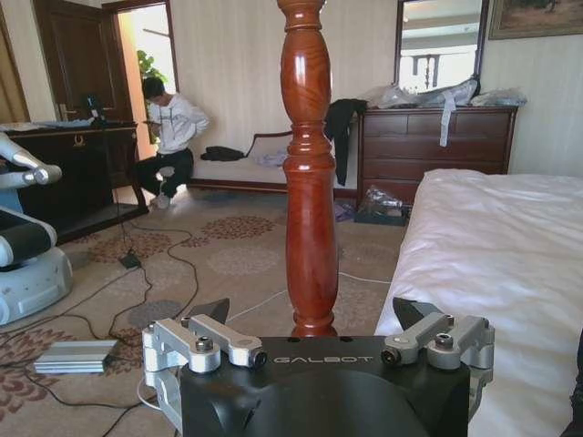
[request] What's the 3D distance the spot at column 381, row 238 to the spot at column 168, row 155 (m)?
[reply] 2.14 m.
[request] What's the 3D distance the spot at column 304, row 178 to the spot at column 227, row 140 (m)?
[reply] 3.66 m.
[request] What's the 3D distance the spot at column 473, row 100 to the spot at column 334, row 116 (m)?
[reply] 1.09 m.
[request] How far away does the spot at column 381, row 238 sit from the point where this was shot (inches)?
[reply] 103 in.
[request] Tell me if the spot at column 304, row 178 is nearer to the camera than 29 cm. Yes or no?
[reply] No.
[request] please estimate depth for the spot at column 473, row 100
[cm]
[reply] 278 cm.
